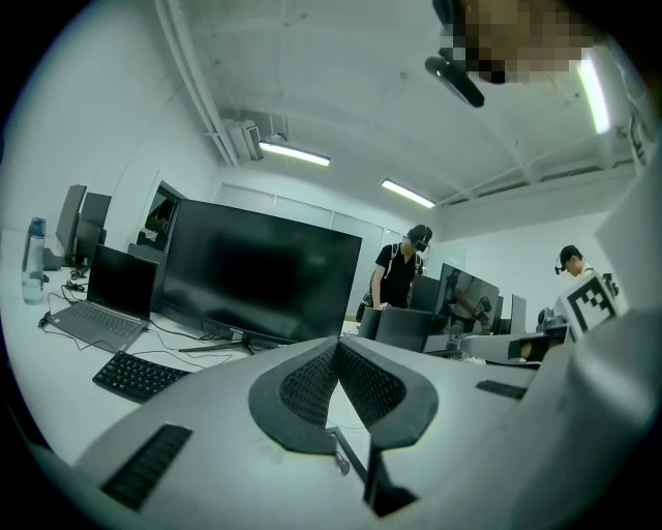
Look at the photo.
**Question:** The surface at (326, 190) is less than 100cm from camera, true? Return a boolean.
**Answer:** False

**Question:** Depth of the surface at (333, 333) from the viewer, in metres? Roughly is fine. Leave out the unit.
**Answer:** 0.43

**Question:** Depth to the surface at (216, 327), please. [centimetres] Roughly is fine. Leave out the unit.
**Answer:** 42

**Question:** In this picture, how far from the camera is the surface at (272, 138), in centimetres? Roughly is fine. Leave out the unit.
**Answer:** 223

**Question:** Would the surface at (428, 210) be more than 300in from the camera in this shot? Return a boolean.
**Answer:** False

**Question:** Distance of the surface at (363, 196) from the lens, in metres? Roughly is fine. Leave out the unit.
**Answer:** 3.17

